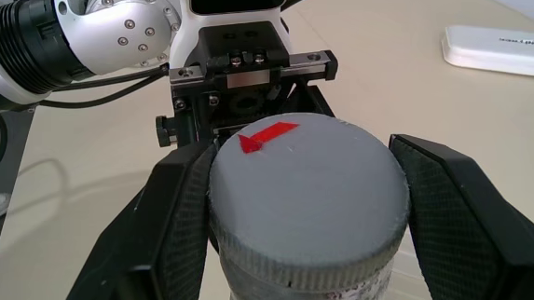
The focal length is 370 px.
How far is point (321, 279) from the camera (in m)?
0.07
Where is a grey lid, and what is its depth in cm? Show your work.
Pixel: (306, 196)
Opposite edges: (211, 202), (408, 202)
Size in the image = 408 - 211 = 197 px
Actual size: about 4.6 cm
Depth = focal length * actual size / size in the image = 370 * 4.6 / 197 = 8.6 cm
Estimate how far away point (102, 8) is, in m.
0.21
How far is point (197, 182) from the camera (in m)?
0.08
